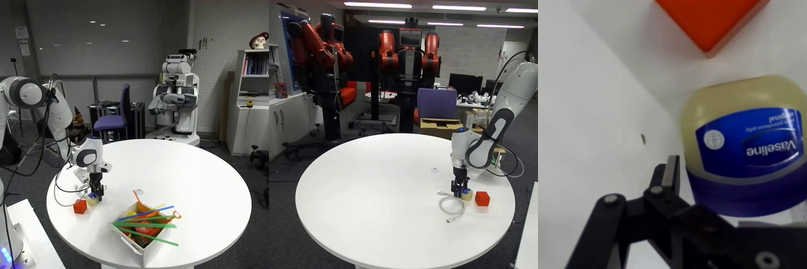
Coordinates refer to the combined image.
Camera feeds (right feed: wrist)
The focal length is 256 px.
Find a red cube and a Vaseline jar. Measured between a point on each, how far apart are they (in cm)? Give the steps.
Red cube: pixel (711, 23), depth: about 10.6 cm
Vaseline jar: pixel (748, 97), depth: about 12.6 cm
Difference across the image: about 3.4 cm
Depth difference = 12.6 - 10.6 = 2.0 cm
Distance = sqrt(difference across the image^2 + depth difference^2) = sqrt(3.4^2 + 2.0^2) = 3.9 cm
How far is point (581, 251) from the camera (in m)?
0.08
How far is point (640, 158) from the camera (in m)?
0.18
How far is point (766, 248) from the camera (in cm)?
7.5
